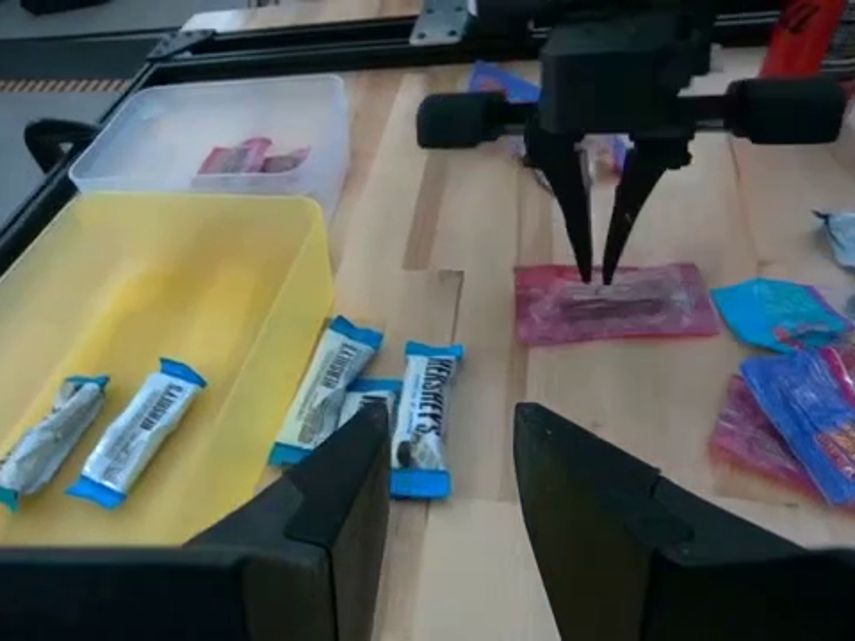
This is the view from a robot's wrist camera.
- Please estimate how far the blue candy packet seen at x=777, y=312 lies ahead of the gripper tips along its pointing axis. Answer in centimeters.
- Approximately 19.7 centimeters
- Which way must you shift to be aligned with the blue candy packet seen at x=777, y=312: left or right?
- Right
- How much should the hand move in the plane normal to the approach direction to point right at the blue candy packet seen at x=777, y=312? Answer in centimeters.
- Right by 19.3 centimeters, down by 4.3 centimeters
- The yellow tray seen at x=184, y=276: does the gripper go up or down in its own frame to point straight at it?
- Down
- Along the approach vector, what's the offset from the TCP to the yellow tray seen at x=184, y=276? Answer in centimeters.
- Approximately 30.7 centimeters
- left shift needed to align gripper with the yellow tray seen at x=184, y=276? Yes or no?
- Yes
